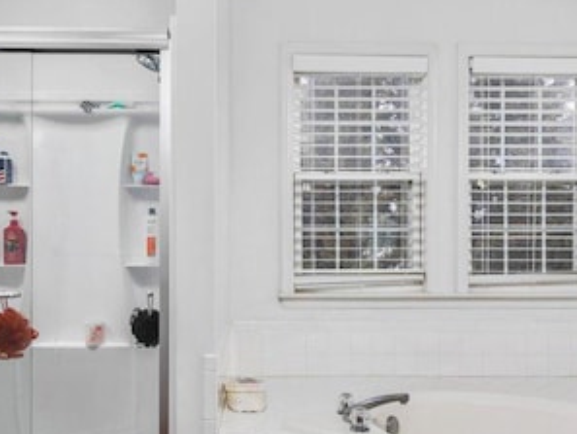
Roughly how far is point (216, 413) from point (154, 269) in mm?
528

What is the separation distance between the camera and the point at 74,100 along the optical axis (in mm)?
2006

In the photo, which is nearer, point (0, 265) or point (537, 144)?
point (0, 265)

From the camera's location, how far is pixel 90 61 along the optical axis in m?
1.99

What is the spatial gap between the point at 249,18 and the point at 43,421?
1945 millimetres

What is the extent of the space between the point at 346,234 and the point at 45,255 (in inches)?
54.3

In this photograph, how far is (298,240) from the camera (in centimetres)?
279

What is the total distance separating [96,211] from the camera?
79.1 inches

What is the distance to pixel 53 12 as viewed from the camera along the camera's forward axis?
2898mm

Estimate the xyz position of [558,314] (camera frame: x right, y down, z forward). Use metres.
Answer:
(1.26, 0.46, 2.83)

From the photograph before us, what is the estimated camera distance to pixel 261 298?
275cm

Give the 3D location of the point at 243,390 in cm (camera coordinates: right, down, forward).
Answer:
(-16, 60, 200)

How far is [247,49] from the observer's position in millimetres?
2816

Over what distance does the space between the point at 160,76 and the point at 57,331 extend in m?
0.93

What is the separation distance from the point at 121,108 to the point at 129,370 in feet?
2.92

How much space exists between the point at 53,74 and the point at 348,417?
1.50 m

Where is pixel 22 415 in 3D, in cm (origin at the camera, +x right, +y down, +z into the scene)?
(-91, 68, 195)

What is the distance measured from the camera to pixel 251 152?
2.79m

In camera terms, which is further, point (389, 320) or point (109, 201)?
point (389, 320)

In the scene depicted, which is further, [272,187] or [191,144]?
[272,187]

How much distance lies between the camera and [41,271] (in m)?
1.98
